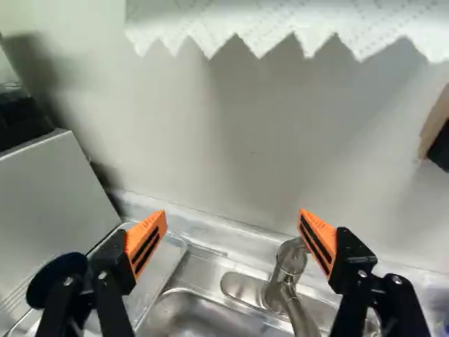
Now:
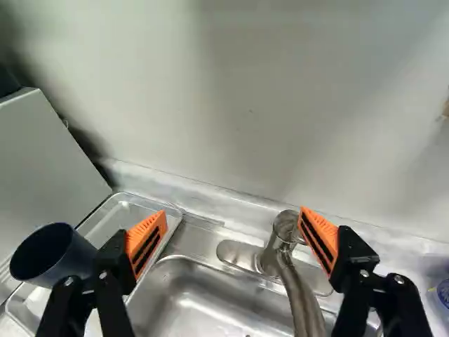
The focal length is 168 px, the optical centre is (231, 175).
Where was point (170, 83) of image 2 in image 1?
[186, 129]
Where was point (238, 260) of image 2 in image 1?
[242, 295]
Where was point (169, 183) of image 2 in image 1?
[176, 214]
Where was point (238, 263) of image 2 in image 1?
[242, 298]
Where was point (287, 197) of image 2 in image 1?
[288, 229]
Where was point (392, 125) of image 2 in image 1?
[376, 166]
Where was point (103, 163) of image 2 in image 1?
[115, 194]
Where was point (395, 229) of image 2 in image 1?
[395, 261]
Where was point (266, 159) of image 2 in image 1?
[268, 192]
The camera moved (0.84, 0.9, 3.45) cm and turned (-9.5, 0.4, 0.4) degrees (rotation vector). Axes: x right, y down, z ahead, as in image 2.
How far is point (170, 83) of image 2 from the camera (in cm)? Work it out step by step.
Match in image 1: (186, 129)
Lens distortion: small
Without the rotation = (186, 129) rotated by (9.5, -0.4, -0.4) degrees = (181, 98)
Shift in y = 98 - 83 = 15 px
Pixels from centre = 98 - 175 = -77 px
Depth = (focal length * move down - pixels from centre * move ahead) / shift = (168 * 0.9 - (-77) * 3.45) / 15 = (151.2 - (-265.65)) / 15 = 416.85 / 15 = 27.8 cm
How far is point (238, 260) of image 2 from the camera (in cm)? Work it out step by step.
Match in image 1: (242, 295)
Lens distortion: small
Without the rotation = (242, 295) rotated by (9.5, -0.4, -0.4) degrees = (241, 257)
Shift in x = 241 - 238 = 3 px, too small to triangulate
Estimated depth: about 38.5 cm
